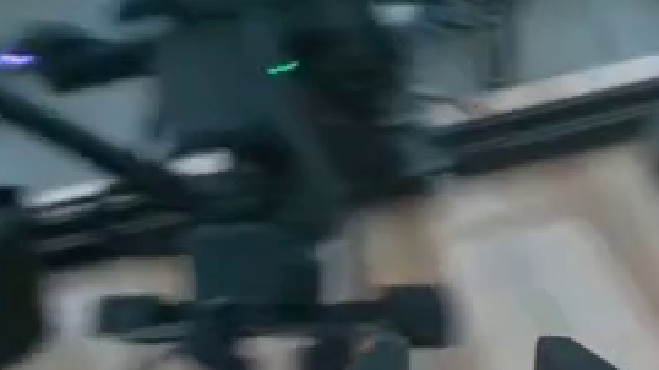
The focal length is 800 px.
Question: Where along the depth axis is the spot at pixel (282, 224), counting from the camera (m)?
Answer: About 0.376 m

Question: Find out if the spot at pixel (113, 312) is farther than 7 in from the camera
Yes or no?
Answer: Yes

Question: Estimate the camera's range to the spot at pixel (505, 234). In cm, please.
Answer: About 57.4 cm

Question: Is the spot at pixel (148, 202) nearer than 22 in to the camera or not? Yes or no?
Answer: No

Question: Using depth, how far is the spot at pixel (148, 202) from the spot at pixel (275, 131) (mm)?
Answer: About 381 mm

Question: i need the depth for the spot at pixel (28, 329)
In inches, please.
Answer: About 22.2 in

